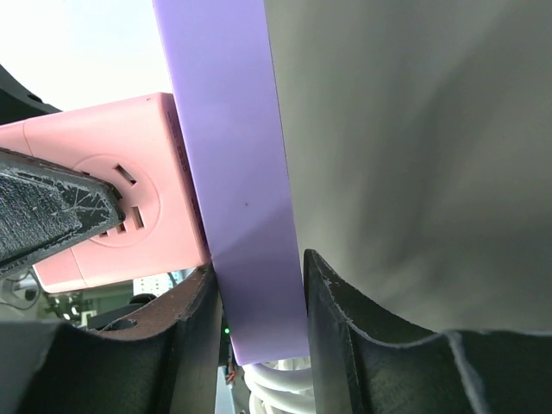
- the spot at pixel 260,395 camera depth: 151 mm.
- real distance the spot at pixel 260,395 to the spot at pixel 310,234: 100 mm.
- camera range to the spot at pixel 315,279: 109 mm.
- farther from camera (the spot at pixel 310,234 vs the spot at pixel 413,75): The spot at pixel 310,234.
